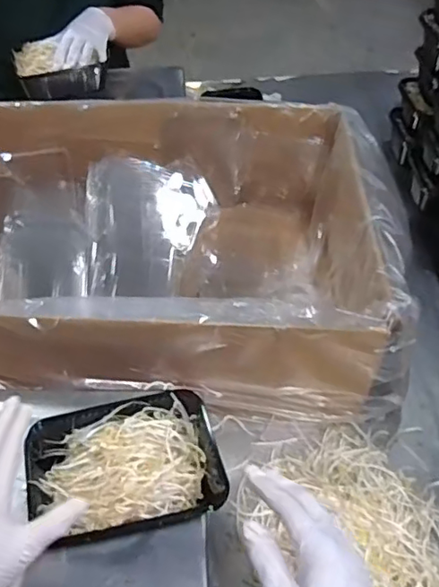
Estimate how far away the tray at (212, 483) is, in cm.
55.3
